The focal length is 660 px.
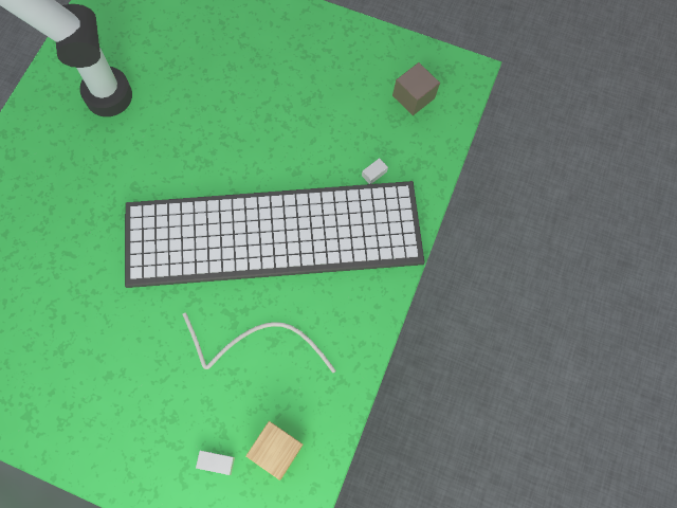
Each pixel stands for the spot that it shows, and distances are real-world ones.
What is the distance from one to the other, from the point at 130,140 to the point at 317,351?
0.442 m

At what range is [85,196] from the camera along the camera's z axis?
985 mm

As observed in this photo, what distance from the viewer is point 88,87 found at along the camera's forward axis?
38.66 inches

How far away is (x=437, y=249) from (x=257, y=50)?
35.12 inches

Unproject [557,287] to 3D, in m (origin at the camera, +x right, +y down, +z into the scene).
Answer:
(0.584, 0.089, 1.788)

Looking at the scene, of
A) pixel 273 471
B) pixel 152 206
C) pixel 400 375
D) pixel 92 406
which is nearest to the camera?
pixel 273 471

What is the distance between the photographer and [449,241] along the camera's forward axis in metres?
1.814

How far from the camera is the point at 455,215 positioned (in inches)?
72.40

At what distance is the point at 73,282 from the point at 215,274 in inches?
8.22

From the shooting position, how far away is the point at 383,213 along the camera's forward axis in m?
0.980

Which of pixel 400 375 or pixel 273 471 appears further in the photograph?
pixel 400 375

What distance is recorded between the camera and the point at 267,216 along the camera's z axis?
0.970 metres

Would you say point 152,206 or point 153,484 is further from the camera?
point 152,206

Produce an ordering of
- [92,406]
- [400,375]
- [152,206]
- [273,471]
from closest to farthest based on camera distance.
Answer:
[273,471], [92,406], [152,206], [400,375]

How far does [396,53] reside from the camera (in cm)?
108.6

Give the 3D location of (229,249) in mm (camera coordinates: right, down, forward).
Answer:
(-159, -7, 952)

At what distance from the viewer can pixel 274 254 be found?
956 mm

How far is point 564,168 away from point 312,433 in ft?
4.269

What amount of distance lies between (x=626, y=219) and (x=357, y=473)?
100.8cm

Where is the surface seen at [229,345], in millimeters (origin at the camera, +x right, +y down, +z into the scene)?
(-154, 129, 920)

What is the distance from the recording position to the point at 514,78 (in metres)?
1.982

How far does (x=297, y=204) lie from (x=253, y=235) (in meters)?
0.081

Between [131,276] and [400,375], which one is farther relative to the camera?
[400,375]
